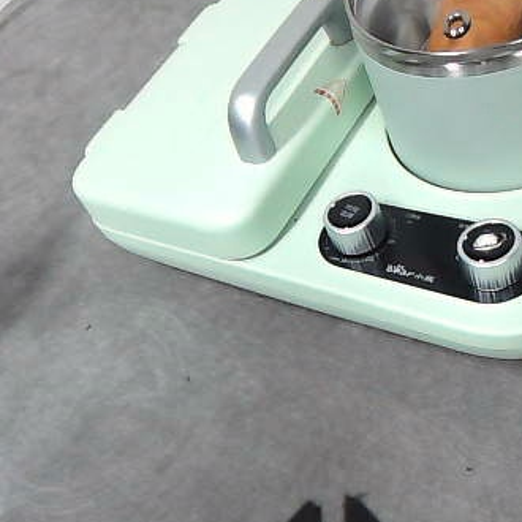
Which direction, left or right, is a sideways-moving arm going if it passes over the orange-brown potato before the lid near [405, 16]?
Left.
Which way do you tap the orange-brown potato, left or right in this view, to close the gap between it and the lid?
Left.
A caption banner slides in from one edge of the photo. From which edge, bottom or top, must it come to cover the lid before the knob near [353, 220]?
Top.
